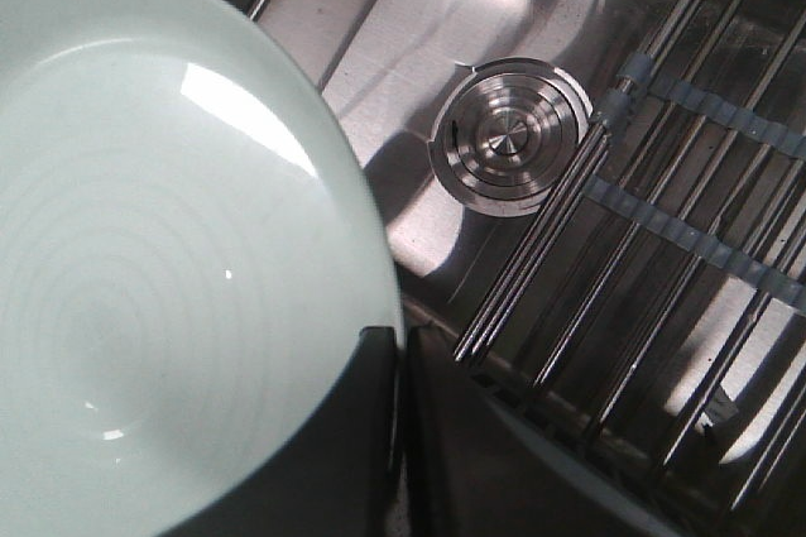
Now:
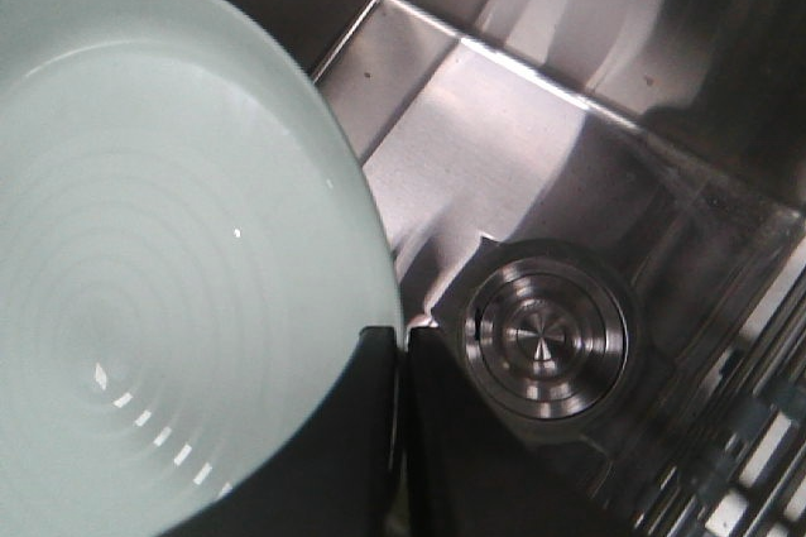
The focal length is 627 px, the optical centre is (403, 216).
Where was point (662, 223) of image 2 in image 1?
[606, 31]
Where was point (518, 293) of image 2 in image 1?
[488, 105]
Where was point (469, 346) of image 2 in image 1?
[449, 154]
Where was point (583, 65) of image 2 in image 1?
out of view
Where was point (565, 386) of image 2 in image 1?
[527, 172]
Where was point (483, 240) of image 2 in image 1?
[456, 67]
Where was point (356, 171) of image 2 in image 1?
moved
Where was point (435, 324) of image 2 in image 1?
[419, 138]
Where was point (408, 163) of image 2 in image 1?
[388, 8]
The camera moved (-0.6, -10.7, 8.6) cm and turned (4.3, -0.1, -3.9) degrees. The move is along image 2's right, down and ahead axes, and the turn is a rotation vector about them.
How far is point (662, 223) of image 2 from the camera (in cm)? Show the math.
In image 1: (606, 31)
Lens distortion: small
With the camera's turn undone = (606, 31) rotated by (-4.3, 0.1, 3.9) degrees = (614, 95)
Shift in y = 95 - 223 = -128 px
Pixels from centre = 95 - 216 = -121 px
Depth = (focal length * move down - pixels from centre * move ahead) / shift = (627 * (-10.7) - (-121) * 8.6) / (-128) = (-6708.9 - (-1040.6)) / (-128) = -5668.3 / (-128) = 44.3 cm
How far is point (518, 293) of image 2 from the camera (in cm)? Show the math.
In image 1: (488, 105)
Lens distortion: small
With the camera's turn undone = (488, 105) rotated by (-4.3, 0.1, 3.9) degrees = (494, 159)
Shift in y = 159 - 293 = -134 px
Pixels from centre = 159 - 216 = -57 px
Depth = (focal length * move down - pixels from centre * move ahead) / shift = (627 * (-10.7) - (-57) * 8.6) / (-134) = (-6708.9 - (-490.2)) / (-134) = -6218.7 / (-134) = 46.4 cm
